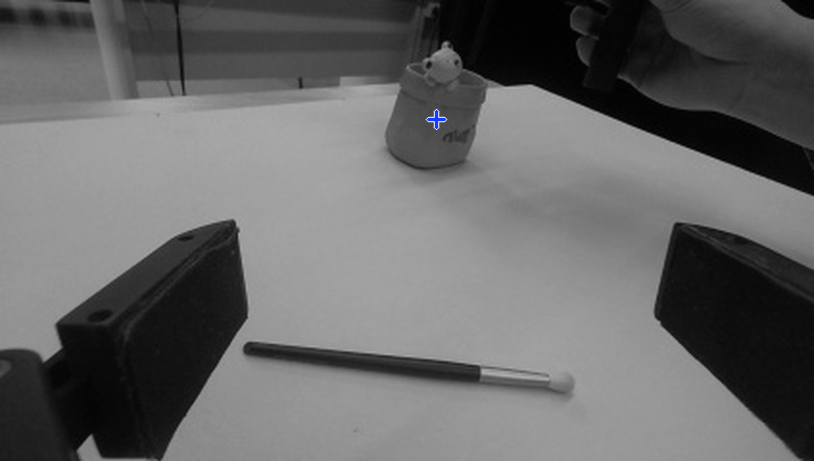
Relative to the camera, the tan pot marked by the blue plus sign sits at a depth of 354 millimetres.
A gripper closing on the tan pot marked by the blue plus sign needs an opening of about 76 millimetres.
